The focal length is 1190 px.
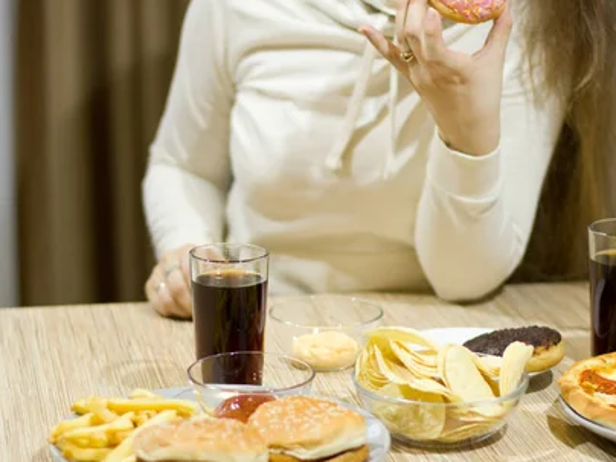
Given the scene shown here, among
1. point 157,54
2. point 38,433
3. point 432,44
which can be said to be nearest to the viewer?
point 38,433

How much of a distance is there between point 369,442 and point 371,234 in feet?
2.74

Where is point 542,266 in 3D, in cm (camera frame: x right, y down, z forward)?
(43, 6, 219)

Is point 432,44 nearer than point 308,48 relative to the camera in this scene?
Yes

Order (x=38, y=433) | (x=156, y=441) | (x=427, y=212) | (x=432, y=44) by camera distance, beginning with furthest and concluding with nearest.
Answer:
(x=427, y=212) > (x=432, y=44) > (x=38, y=433) > (x=156, y=441)

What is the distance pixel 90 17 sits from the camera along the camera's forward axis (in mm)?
2437

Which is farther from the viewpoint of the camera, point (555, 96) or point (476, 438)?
point (555, 96)

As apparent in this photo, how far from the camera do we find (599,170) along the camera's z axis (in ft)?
6.65

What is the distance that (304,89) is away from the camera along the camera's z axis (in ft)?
6.35

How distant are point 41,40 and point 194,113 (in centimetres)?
50

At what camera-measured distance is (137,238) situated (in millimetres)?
2571

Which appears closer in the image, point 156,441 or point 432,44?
point 156,441

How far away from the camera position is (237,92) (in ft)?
6.79

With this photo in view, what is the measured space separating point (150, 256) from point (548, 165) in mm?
960

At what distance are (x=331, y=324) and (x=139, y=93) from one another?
3.59 ft

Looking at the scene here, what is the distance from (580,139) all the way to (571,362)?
2.03 ft

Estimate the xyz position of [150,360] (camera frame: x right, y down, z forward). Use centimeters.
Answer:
(-20, 16, 150)

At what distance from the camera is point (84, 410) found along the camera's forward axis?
1208mm

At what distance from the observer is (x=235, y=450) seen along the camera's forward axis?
1.03 meters

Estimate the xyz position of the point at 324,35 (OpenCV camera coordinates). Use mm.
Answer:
(26, -316, 1935)

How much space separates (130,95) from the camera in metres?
2.49

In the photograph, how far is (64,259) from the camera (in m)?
2.54

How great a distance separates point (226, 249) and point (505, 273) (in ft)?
1.99
